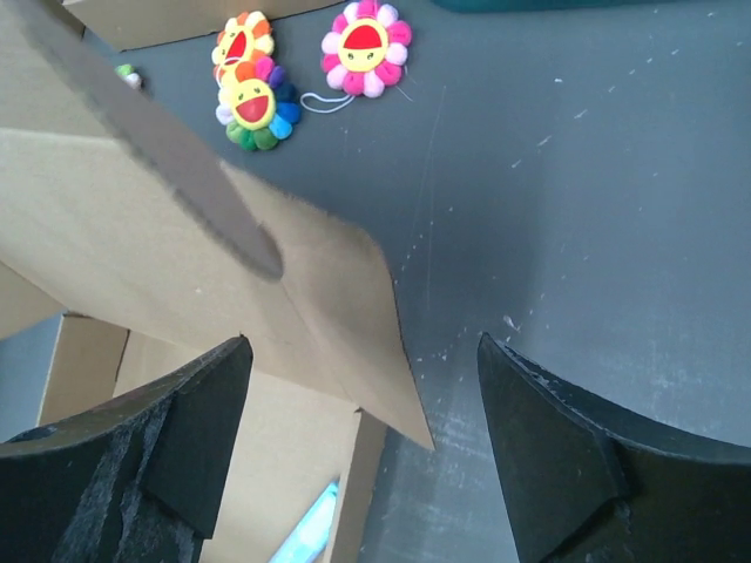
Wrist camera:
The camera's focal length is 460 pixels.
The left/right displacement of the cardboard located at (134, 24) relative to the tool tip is 216 millimetres to the left.
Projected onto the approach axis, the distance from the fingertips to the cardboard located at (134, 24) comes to 372 millimetres.
